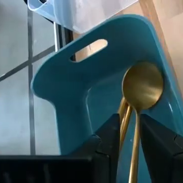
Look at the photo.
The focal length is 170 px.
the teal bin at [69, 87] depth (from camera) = 8.7 inches.
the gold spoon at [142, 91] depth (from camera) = 6.7 inches.
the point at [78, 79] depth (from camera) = 8.6 inches.
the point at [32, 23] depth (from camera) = 83.1 inches.
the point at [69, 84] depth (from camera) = 8.5 inches.
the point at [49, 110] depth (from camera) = 63.5 inches.
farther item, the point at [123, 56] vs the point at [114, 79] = The point at [114, 79].
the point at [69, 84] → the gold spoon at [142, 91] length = 3.8 inches.
